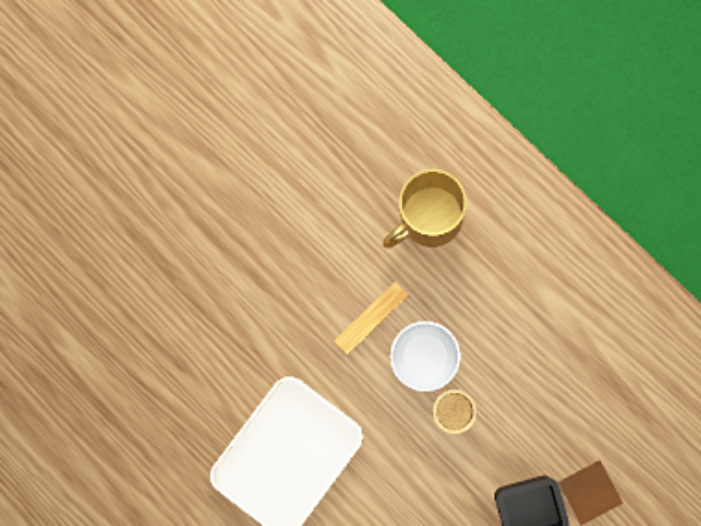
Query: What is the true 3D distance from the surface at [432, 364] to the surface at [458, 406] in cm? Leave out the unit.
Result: 6
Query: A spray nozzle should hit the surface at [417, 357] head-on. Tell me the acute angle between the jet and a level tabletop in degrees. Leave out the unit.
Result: 90
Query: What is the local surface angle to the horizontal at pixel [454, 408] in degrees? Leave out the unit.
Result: 1
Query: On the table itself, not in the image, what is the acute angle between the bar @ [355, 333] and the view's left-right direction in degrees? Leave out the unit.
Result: 44
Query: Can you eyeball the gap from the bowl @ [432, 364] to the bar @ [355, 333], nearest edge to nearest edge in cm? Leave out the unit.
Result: 3
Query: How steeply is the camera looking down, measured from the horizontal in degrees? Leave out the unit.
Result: 80
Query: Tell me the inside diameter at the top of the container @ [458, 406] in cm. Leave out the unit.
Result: 5
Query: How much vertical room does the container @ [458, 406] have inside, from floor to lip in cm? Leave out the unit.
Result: 3
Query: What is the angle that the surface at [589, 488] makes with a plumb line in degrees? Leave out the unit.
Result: 90
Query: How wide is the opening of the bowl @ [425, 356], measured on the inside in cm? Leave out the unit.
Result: 8
